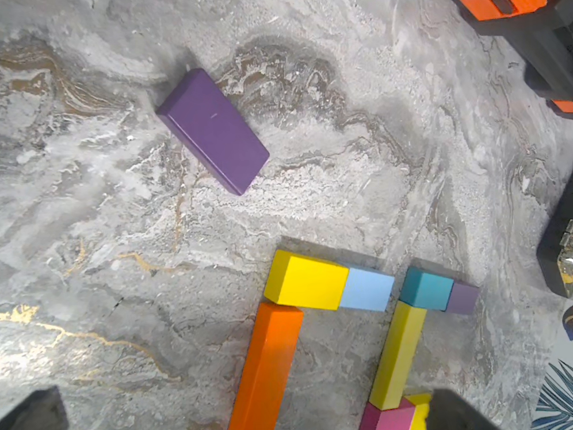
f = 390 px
(1) How wide does the yellow block at (305, 281) measure? (Unit: centimeters)
Solution: 3.1
(2) How wide does the purple block at (209, 125) measure? (Unit: centimeters)
Solution: 3.1
(3) closer one? the yellow block at (305, 281) / the purple block at (209, 125)
Solution: purple block
(4) How long is the purple block at (209, 125), measured along its longest visible side? (Unit: centimeters)
Solution: 6.1
(5) depth from camera for the teal block at (428, 289)
(Unit: centimeters)
Solution: 34.3
(6) what's the real distance the purple block at (209, 125) to the yellow block at (305, 281)
(Unit: centimeters)
Solution: 11.7
